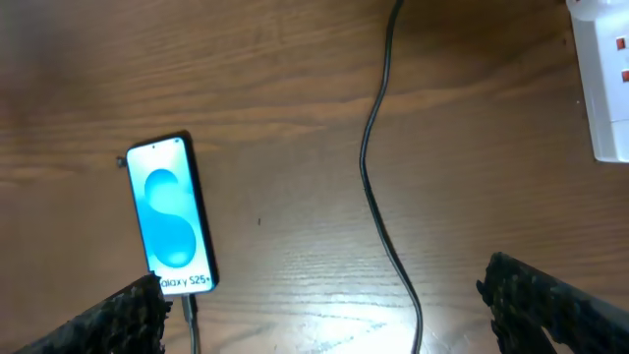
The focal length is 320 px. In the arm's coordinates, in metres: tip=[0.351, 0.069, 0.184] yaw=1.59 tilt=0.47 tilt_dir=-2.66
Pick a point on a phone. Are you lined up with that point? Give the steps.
Phone: pixel (170, 228)
Spot straight below the gripper: (361, 213)
Offset right in the image ~ -0.188 m
Offset up in the image ~ -0.021 m
Image right, in the arm's axes = (cos(yaw), sin(yaw)) = (cos(1.59), sin(1.59)) = (-0.019, 1.000)
Image up, in the arm's axes = (-sin(yaw), cos(yaw)) = (-1.000, -0.019)
Move = offset right * image right + offset up * image up = -0.188 * (-0.019, 1.000) + (-0.021) * (-1.000, -0.019) = (0.025, -0.188) m
Target = tip + move = (0.351, 0.069) + (0.025, -0.188) = (0.376, -0.119) m
Distance to move = sqrt(0.025**2 + (-0.188)**2) = 0.190 m
Lined up (within 0.02 m)? 0.190 >= 0.02, so no
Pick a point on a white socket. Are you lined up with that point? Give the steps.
White socket: pixel (600, 78)
Spot straight below the gripper: (361, 213)
Offset right in the image ~ 0.166 m
Offset up in the image ~ 0.104 m
Image right, in the arm's axes = (cos(yaw), sin(yaw)) = (cos(1.59), sin(1.59)) = (-0.019, 1.000)
Image up, in the arm's axes = (-sin(yaw), cos(yaw)) = (-1.000, -0.019)
Move = offset right * image right + offset up * image up = 0.166 * (-0.019, 1.000) + 0.104 * (-1.000, -0.019) = (-0.107, 0.164) m
Target = tip + move = (0.351, 0.069) + (-0.107, 0.164) = (0.244, 0.233) m
Distance to move = sqrt((-0.107)**2 + 0.164**2) = 0.196 m
Lined up (within 0.02 m)? 0.196 >= 0.02, so no
